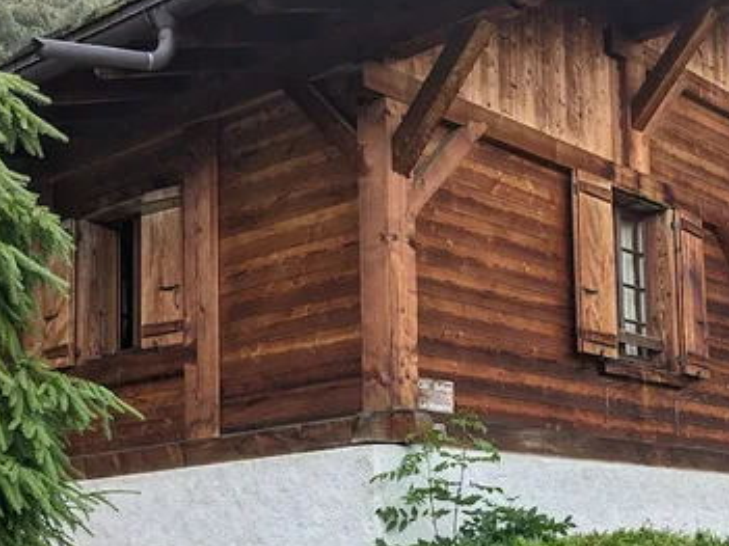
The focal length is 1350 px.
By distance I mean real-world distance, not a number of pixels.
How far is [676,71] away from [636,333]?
75.5 inches

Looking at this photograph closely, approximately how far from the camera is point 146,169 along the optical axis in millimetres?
9478

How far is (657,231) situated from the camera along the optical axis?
10.1 meters

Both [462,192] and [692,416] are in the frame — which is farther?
[692,416]

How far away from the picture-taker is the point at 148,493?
8852 millimetres

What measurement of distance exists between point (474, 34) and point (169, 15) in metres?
1.64

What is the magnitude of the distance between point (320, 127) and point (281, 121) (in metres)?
0.57

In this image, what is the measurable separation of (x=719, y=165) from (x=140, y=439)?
5209mm

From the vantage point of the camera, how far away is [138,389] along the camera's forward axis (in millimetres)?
9252

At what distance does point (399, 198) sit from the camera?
788cm

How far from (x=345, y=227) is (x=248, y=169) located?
40.3 inches

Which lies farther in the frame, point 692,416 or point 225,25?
point 692,416

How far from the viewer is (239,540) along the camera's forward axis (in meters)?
8.11

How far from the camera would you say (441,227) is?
325 inches

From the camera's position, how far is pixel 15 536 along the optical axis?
527 centimetres

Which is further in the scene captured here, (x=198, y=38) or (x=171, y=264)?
(x=171, y=264)

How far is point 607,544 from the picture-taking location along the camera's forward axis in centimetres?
679

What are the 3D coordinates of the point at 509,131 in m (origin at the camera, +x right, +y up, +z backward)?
(0.94, 0.91, -8.81)

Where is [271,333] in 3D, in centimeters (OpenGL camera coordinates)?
(-57, -37, -837)

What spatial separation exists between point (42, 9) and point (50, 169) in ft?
63.8

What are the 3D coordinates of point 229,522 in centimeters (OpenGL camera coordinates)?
(-82, -151, -821)
